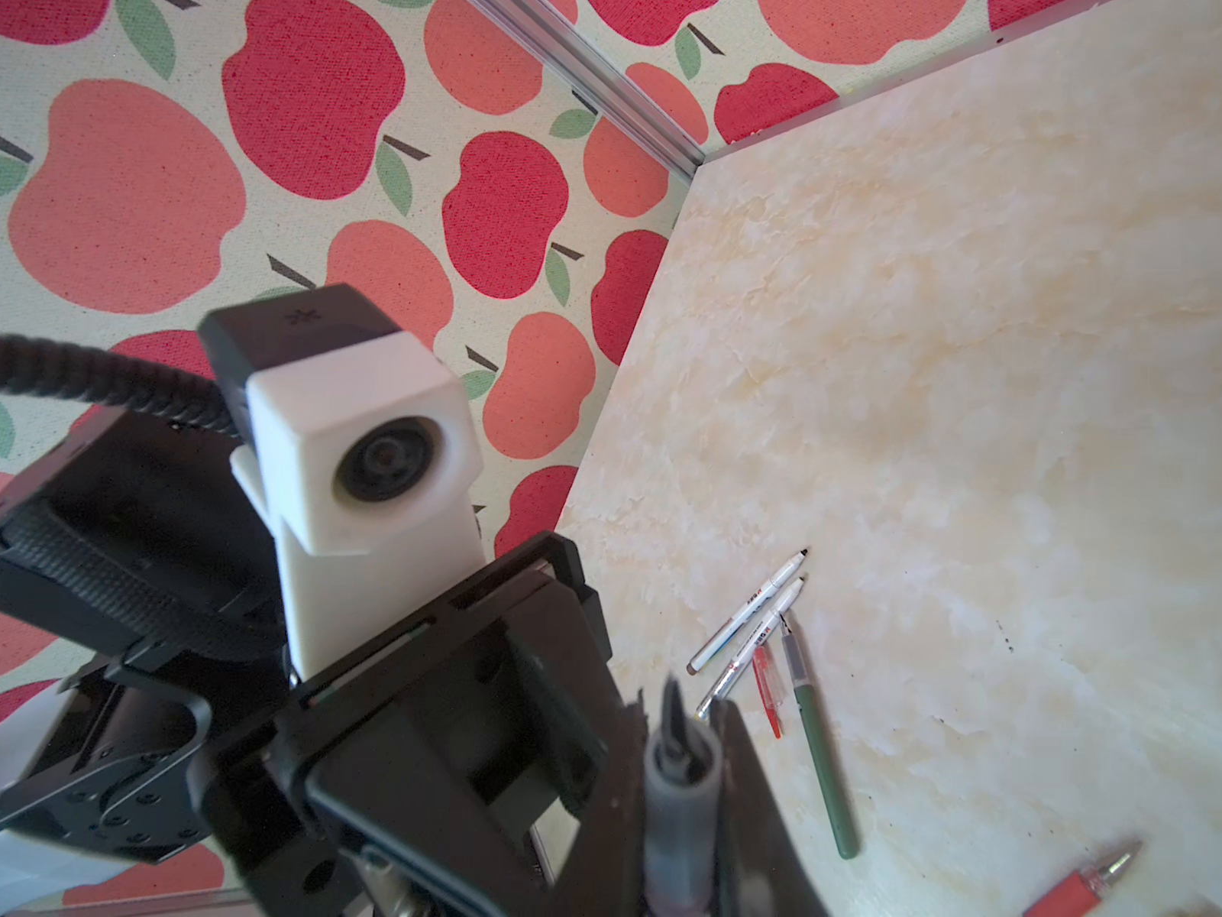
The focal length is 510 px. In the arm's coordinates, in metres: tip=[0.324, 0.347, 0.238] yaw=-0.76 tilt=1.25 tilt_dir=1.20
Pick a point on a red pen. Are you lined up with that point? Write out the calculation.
Red pen: pixel (1090, 889)
Spot straight below the gripper: (1069, 773)
Gap right in the image ≈ -0.006 m (as if seen from straight overhead; perspective puts the point's pixel right of the landing spot)
Gap up in the image ≈ -0.036 m
Image right, in the arm's axes = (cos(yaw), sin(yaw)) = (cos(-0.76), sin(-0.76)) = (0.725, -0.689)
Image up, in the arm's axes = (-sin(yaw), cos(yaw)) = (0.689, 0.725)
Move = gap right · image right + gap up · image up = -0.006 · (0.725, -0.689) + (-0.036) · (0.689, 0.725) = (-0.029, -0.022) m
Goal = tip + move = (0.324, 0.347) + (-0.029, -0.022) = (0.295, 0.325) m
Length of the move = √((-0.029)² + (-0.022)²) = 0.036 m
Lined up (within 0.02 m)? 0.036 ≥ 0.02, so no
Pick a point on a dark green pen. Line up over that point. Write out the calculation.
Dark green pen: pixel (804, 692)
Spot straight below the gripper: (1069, 773)
Gap right in the image ≈ -0.123 m
Gap up in the image ≈ 0.045 m
Image right, in the arm's axes = (cos(yaw), sin(yaw)) = (cos(-0.76), sin(-0.76)) = (0.725, -0.689)
Image up, in the arm's axes = (-sin(yaw), cos(yaw)) = (0.689, 0.725)
Move = gap right · image right + gap up · image up = -0.123 · (0.725, -0.689) + 0.045 · (0.689, 0.725) = (-0.058, 0.117) m
Goal = tip + move = (0.324, 0.347) + (-0.058, 0.117) = (0.266, 0.464) m
Length of the move = √((-0.058)² + 0.117²) = 0.131 m
Lined up to begin with (within 0.02 m)? 0.131 ≥ 0.02, so no
